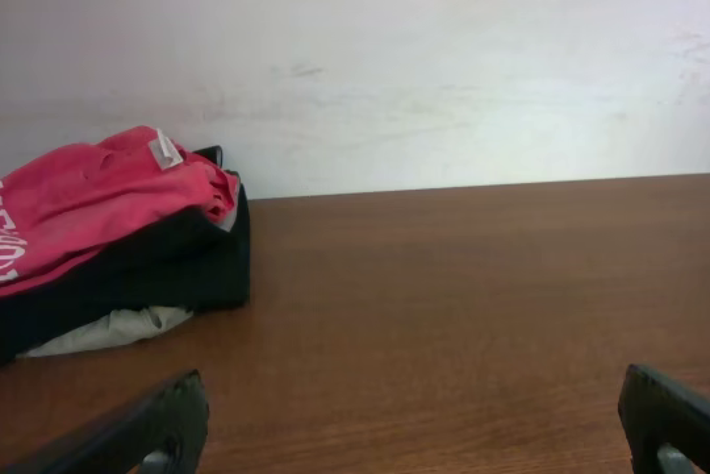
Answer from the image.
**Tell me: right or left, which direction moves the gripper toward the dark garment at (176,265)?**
Left.

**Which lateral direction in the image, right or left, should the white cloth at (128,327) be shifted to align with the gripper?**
Right.

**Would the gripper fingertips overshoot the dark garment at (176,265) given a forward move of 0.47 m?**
Yes.

